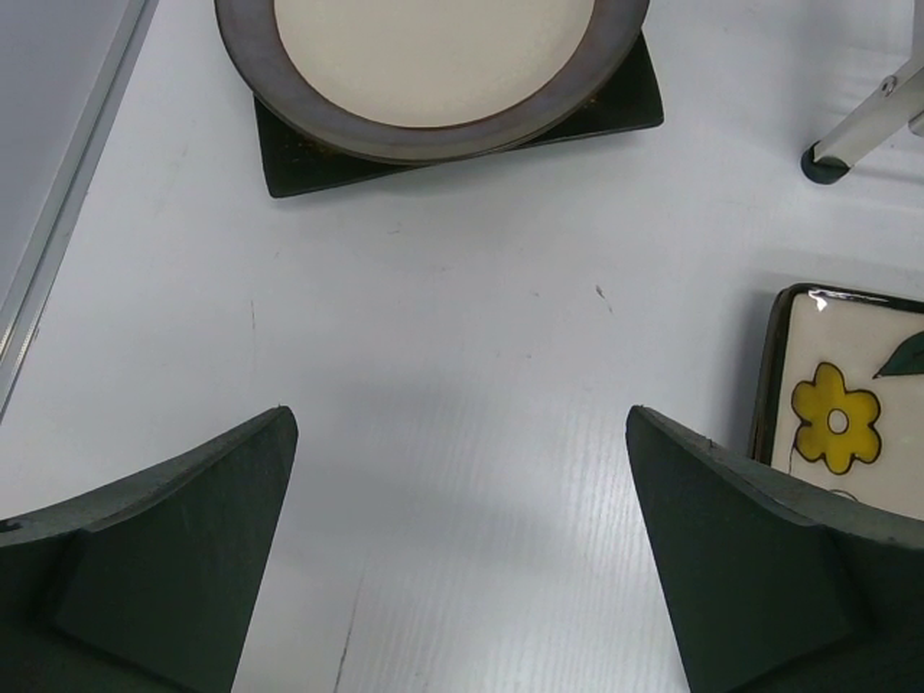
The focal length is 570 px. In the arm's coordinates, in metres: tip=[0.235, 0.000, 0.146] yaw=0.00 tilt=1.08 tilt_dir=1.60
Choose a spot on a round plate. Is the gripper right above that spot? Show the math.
Round plate: pixel (249, 28)
Spot straight below the gripper: (479, 443)
Gap right in the image ≈ -0.116 m
Gap up in the image ≈ 0.208 m
Image right, in the arm's axes = (cos(yaw), sin(yaw)) = (cos(0.00), sin(0.00)) = (1.000, 0.000)
Image up, in the arm's axes = (-sin(yaw), cos(yaw)) = (0.000, 1.000)
Move = gap right × image right + gap up × image up = -0.116 × (1.000, 0.000) + 0.208 × (0.000, 1.000) = (-0.116, 0.208) m
Target = tip + move = (0.235, 0.000) + (-0.116, 0.208) = (0.119, 0.208) m
Length of the move = √((-0.116)² + 0.208²) = 0.238 m
Lined up (within 0.02 m)? 0.238 ≥ 0.02, so no
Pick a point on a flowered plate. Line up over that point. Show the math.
Flowered plate: pixel (839, 422)
Spot straight below the gripper: (479, 443)
Gap right in the image ≈ 0.166 m
Gap up in the image ≈ 0.008 m
Image right, in the arm's axes = (cos(yaw), sin(yaw)) = (cos(0.00), sin(0.00)) = (1.000, 0.000)
Image up, in the arm's axes = (-sin(yaw), cos(yaw)) = (0.000, 1.000)
Move = gap right × image right + gap up × image up = 0.166 × (1.000, 0.000) + 0.008 × (0.000, 1.000) = (0.166, 0.008) m
Target = tip + move = (0.235, 0.000) + (0.166, 0.008) = (0.401, 0.008) m
Length of the move = √(0.166² + 0.008²) = 0.166 m
Lined up before moving (within 0.02 m)? 0.166 ≥ 0.02, so no
